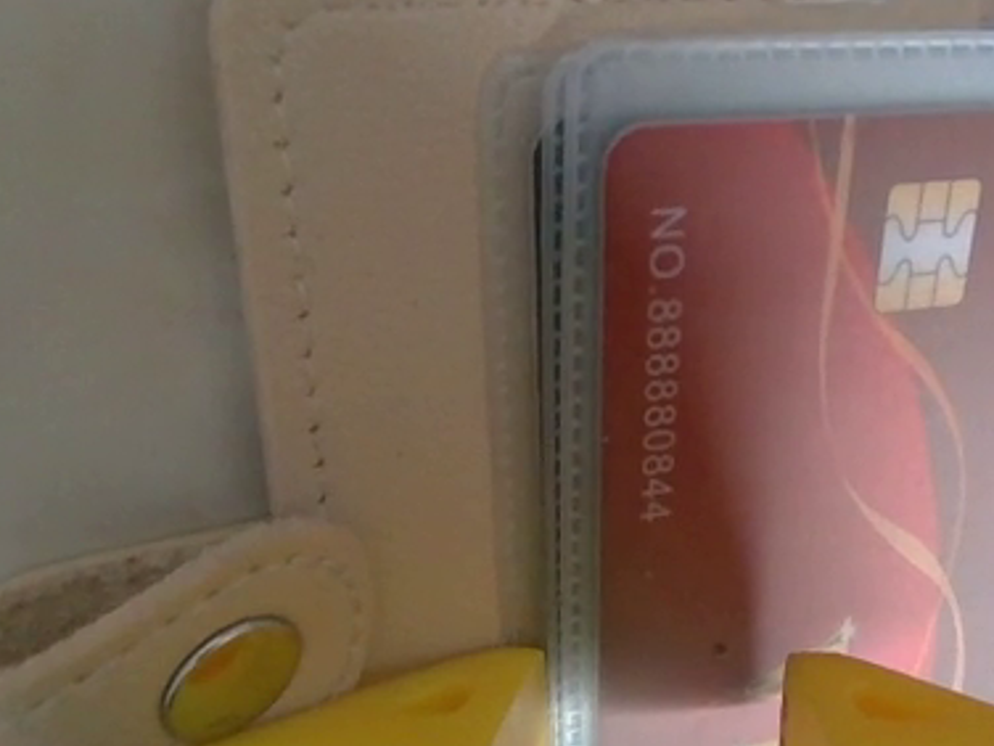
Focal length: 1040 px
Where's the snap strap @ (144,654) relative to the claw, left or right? Left.
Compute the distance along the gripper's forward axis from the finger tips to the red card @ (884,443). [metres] ~0.008 m.
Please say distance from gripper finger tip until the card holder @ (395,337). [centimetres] ~4.2 cm.
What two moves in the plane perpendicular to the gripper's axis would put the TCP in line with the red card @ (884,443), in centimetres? Right: 1.9 cm, then up: 2.2 cm.
